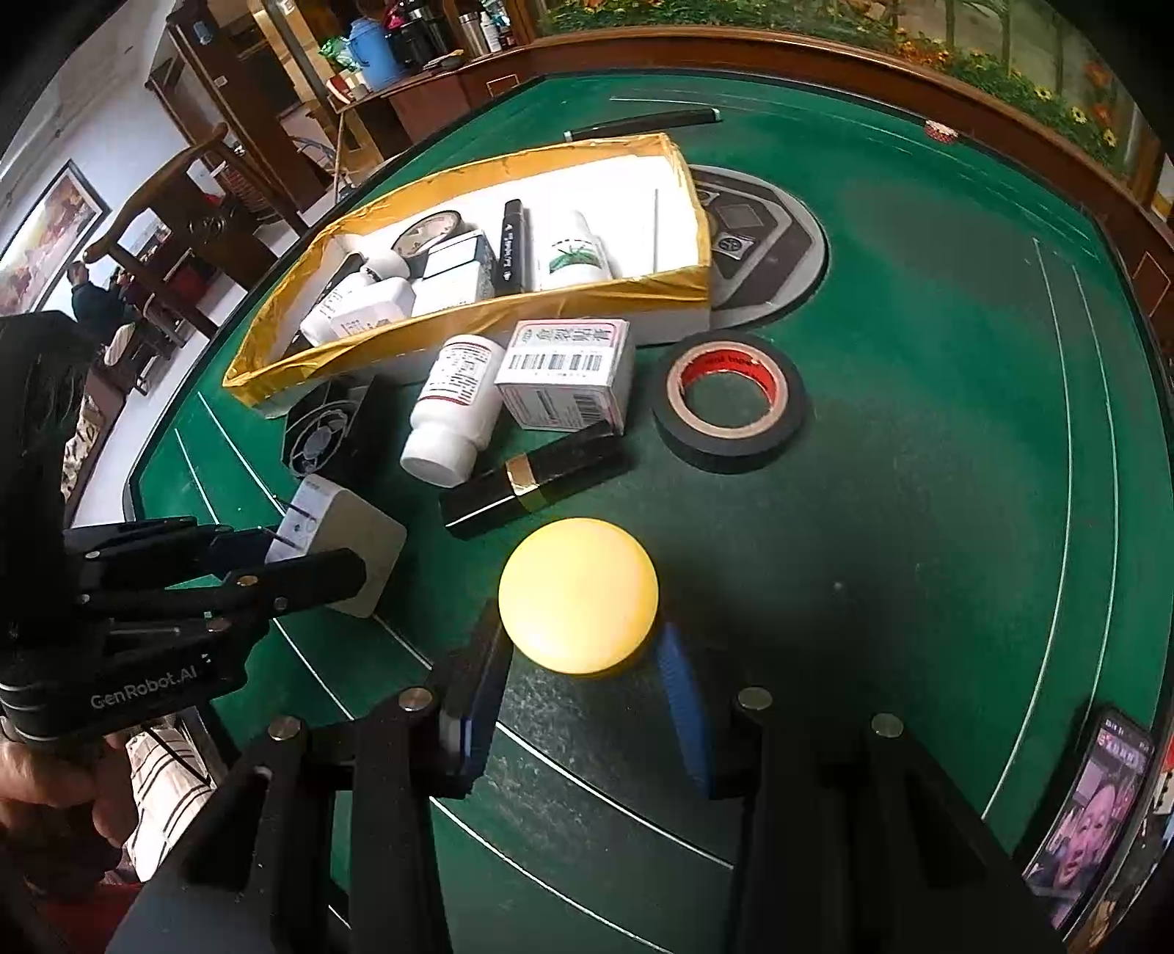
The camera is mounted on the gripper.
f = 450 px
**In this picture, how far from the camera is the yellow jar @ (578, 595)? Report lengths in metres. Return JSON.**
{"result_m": 0.105}

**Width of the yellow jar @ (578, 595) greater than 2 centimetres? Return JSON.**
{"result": true}

